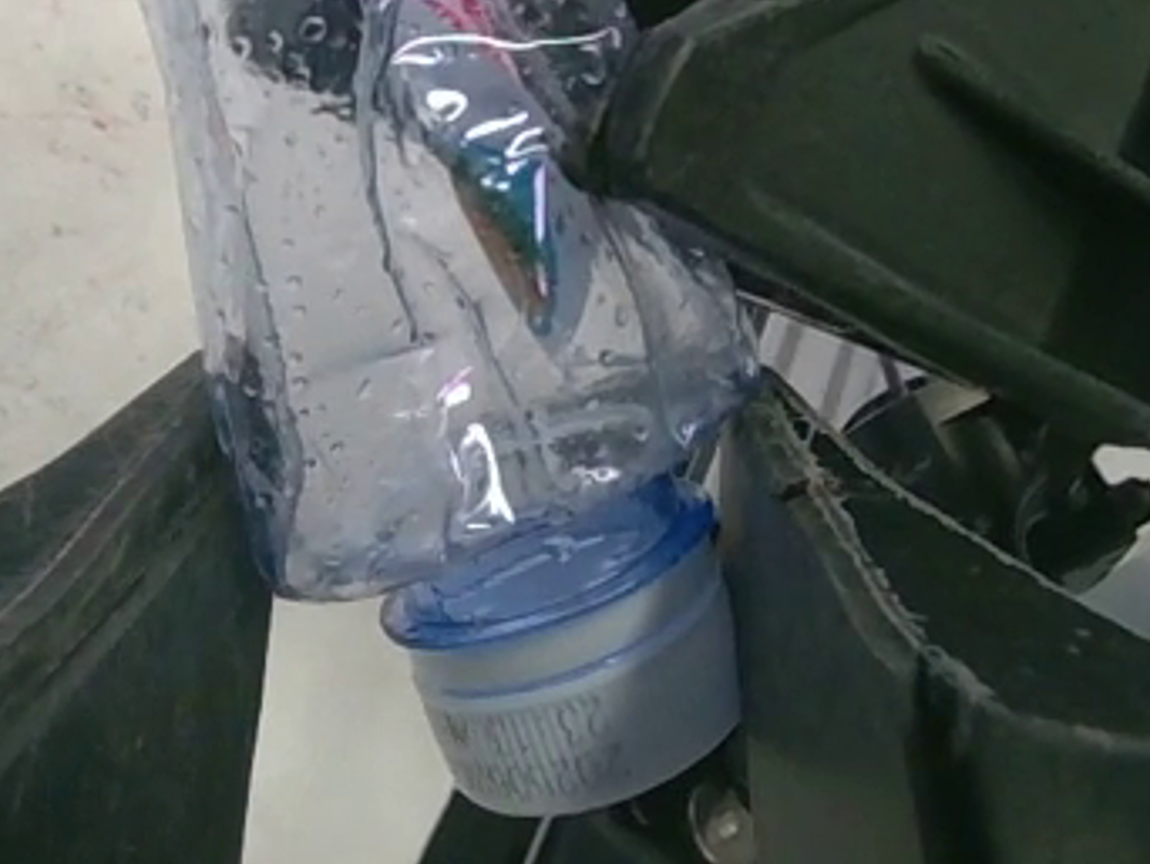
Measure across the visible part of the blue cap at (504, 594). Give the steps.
Physical size ≈ 2.8 cm
Edges: (394, 641), (710, 508)
Size in the image = √((710 - 394)² + (641 - 508)²) = 343 px
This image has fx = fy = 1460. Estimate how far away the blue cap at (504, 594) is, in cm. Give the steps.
Distance from the camera = focal length · physical size / size in the image = 1460 · 2.8 / 343 = 11.9 cm
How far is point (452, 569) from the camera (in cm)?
11.5
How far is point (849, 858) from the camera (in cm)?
7.9
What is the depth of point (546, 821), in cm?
42.8
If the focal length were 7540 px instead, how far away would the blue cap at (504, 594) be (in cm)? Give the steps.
Distance from the camera = focal length · physical size / size in the image = 7540 · 2.8 / 343 = 61.6 cm
